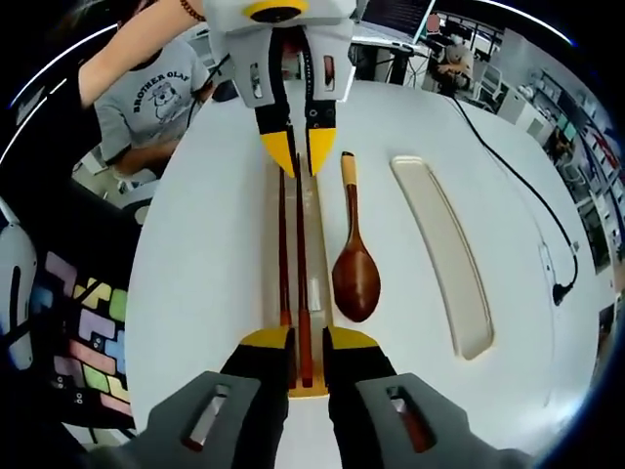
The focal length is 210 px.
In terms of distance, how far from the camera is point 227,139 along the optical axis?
0.257 metres

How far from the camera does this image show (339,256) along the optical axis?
0.167 metres

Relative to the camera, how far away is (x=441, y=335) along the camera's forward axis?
0.137 m

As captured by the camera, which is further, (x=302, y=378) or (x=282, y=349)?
(x=302, y=378)

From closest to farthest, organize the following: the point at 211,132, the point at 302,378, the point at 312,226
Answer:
1. the point at 302,378
2. the point at 312,226
3. the point at 211,132

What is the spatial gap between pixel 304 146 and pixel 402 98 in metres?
0.275

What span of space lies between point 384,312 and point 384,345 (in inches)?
1.09

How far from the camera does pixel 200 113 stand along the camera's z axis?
1.014 feet

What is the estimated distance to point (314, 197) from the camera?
0.660 feet

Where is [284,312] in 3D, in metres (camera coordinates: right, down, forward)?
(-0.020, 0.059, 0.147)

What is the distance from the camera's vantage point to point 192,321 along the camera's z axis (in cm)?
14.6

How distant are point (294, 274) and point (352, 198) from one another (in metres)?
0.090

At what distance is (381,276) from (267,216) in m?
0.117

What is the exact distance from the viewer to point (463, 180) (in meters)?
0.219

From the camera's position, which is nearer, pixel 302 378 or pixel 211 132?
pixel 302 378

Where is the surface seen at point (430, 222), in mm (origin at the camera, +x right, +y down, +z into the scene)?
(123, -12, 188)

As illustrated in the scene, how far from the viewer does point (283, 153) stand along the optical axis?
147 mm

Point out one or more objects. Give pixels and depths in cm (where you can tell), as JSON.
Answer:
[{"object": "pale lid", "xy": [444, 254], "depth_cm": 17.1}, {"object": "grey printed shirt", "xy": [147, 98]}, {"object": "long narrow cutlery case", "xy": [314, 293], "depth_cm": 15.8}]
